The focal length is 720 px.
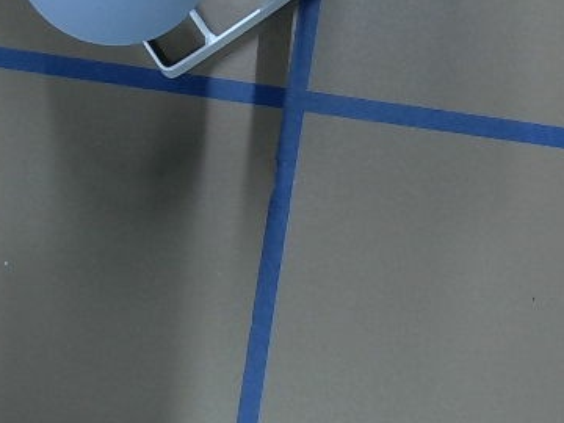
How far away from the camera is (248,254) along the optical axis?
0.349 m

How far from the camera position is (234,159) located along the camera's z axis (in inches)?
13.78

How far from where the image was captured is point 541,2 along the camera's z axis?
0.359 meters

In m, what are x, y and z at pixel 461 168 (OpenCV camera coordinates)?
(0.087, -0.021, 0.354)

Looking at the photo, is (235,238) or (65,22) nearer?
(65,22)

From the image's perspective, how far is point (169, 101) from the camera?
350mm

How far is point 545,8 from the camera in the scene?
35.9 centimetres

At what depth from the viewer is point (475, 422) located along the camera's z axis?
35.0cm

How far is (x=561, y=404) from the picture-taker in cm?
35.2

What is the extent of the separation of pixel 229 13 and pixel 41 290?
162 mm

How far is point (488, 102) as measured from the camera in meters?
0.356

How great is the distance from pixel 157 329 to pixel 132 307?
1.6 cm

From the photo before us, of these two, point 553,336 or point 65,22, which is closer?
point 65,22

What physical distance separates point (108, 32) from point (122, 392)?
171mm

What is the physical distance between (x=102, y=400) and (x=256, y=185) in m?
0.127

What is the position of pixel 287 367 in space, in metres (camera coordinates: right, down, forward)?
(0.003, 0.075, 0.347)

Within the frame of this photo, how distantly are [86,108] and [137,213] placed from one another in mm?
57

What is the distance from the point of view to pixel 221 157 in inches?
13.77

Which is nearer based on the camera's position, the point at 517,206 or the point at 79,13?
the point at 79,13

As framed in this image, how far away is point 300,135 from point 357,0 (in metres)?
0.072

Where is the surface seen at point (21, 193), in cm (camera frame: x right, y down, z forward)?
(-12.6, -0.9, 34.5)
